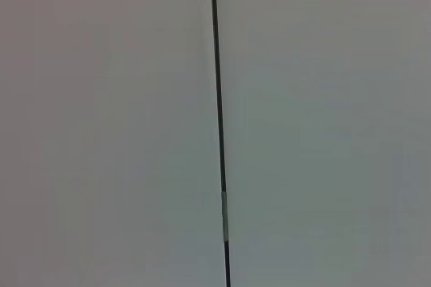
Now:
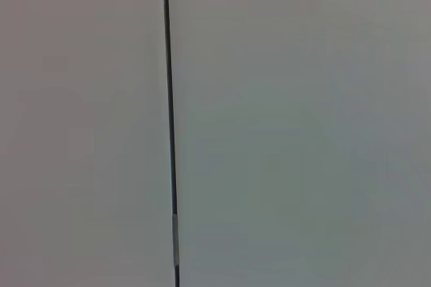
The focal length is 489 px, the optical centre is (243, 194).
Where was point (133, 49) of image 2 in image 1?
[182, 32]
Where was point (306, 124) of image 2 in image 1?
[352, 101]
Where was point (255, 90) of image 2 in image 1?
[300, 69]
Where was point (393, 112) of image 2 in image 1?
out of view
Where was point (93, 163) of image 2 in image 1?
[145, 144]
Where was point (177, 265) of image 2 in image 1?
[226, 241]
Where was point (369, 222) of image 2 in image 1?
[415, 197]
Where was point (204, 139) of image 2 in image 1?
[251, 118]
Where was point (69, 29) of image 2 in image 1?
[121, 14]
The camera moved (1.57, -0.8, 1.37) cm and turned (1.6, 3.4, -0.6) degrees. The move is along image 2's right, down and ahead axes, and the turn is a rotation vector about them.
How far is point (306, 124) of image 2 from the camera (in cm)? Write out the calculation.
Same point in image 1: (352, 101)
Lens distortion: small
Corrected for the turn = (352, 101) rotated by (-1.6, -3.4, 0.6) degrees = (322, 117)
Disparity in x = 322 - 306 = 16 px
Pixels from centre = 322 - 243 = 79 px
Depth = (focal length * move right - pixels from centre * move ahead) / disparity = (489 * 1.57 - 79 * 1.37) / 16 = (767.73 - 108.23) / 16 = 659.5 / 16 = 41.2 cm
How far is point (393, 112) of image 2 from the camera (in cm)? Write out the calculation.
Same point in image 1: out of view, so can't triangulate
Estimated depth: about 41.7 cm
